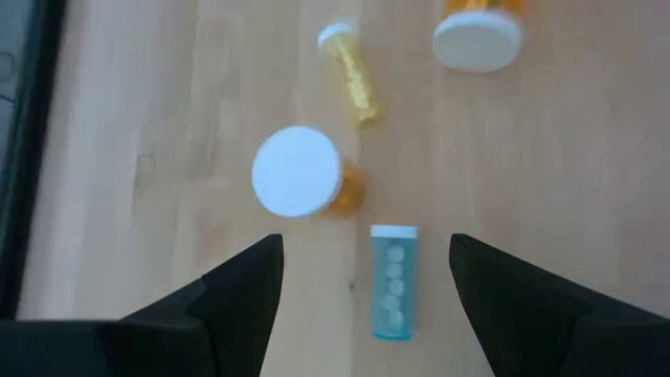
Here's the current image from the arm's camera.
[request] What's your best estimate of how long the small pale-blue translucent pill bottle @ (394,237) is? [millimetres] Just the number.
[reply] 62
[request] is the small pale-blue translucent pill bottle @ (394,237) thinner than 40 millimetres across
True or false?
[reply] True
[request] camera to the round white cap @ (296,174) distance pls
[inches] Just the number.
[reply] 6.3
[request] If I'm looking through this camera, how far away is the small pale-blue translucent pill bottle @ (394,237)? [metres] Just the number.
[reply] 0.181
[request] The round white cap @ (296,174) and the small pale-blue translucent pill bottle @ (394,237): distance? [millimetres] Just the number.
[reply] 63
